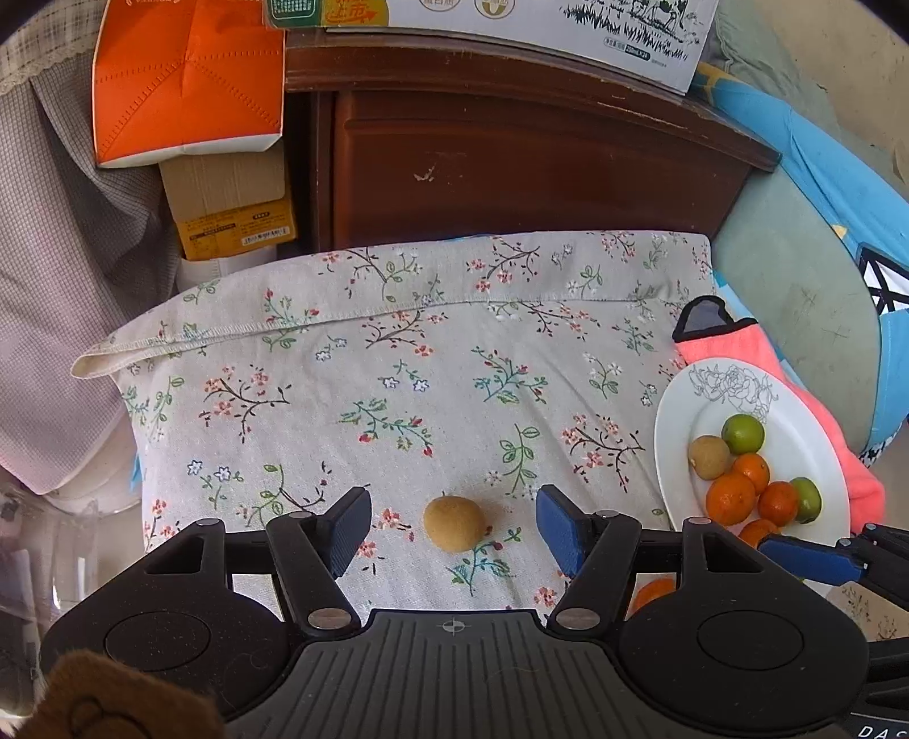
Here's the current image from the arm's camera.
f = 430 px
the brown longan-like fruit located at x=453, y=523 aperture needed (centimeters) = 2.9
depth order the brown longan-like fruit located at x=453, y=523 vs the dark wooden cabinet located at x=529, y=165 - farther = dark wooden cabinet
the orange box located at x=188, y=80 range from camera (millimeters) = 210
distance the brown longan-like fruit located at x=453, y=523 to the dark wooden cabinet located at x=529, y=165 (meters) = 0.256
